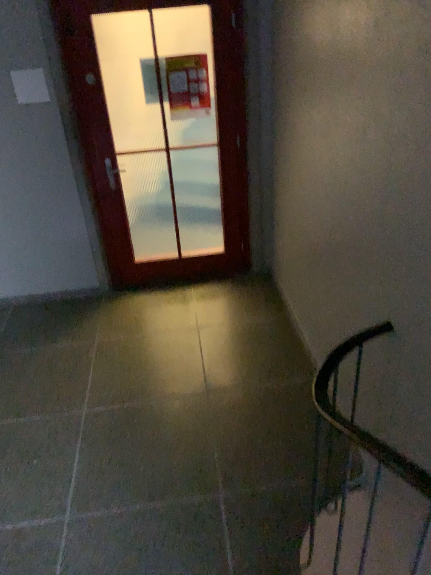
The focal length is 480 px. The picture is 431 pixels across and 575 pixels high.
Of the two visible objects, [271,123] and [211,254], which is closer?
[271,123]

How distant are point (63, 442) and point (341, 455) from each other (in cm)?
146

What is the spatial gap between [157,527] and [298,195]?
1.94 meters

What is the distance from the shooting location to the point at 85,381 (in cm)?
300

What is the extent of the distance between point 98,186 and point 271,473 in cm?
235

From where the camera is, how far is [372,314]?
1.97 metres

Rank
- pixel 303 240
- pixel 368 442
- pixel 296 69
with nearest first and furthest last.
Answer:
1. pixel 368 442
2. pixel 296 69
3. pixel 303 240

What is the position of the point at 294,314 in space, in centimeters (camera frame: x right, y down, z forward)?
(55, 23, 332)

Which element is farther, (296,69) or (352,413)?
(296,69)

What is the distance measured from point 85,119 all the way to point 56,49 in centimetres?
46

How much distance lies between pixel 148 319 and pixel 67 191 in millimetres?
1114

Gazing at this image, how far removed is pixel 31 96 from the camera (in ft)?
10.3

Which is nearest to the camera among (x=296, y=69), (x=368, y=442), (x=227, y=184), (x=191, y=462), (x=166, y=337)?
(x=368, y=442)

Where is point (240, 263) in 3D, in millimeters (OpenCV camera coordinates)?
(216, -155, 3996)

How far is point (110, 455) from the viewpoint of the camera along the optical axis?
249 centimetres

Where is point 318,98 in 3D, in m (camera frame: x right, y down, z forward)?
(0.50, -0.88, 2.29)

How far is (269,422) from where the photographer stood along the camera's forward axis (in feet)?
8.54

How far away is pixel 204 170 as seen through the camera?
3596 millimetres

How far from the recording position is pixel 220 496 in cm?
224

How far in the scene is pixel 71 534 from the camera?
6.98 feet

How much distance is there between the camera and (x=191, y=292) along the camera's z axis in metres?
3.85

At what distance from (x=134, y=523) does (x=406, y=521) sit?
3.83 ft

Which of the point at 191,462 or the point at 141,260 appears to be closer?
the point at 191,462
